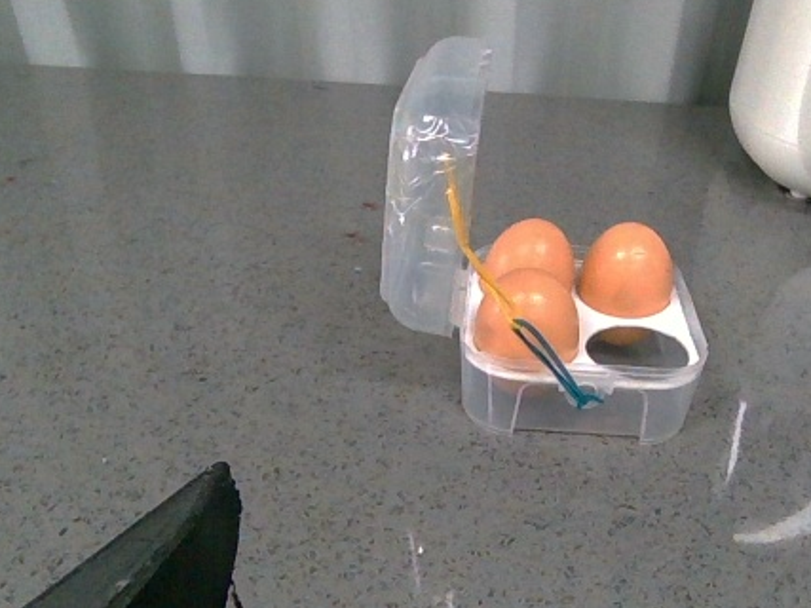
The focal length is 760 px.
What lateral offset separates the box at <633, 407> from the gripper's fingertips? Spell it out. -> Right: fifty-two millimetres
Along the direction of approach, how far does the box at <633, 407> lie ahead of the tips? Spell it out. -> One hundred sixty-nine millimetres
